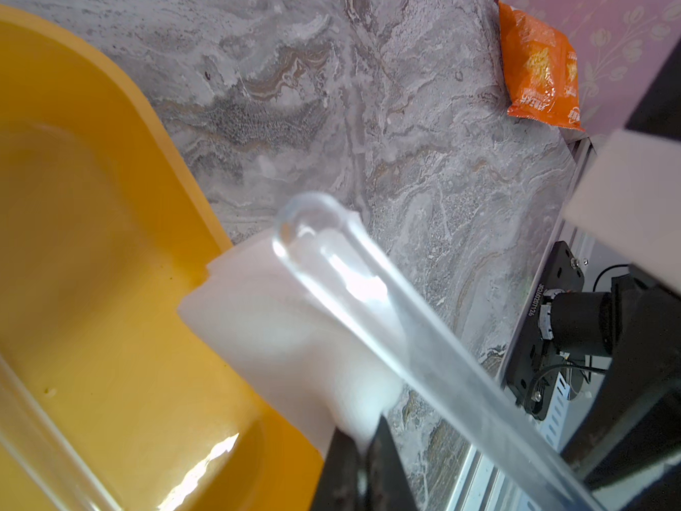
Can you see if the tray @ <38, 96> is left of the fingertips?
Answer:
yep
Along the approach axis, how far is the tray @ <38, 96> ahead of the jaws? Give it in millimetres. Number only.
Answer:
93
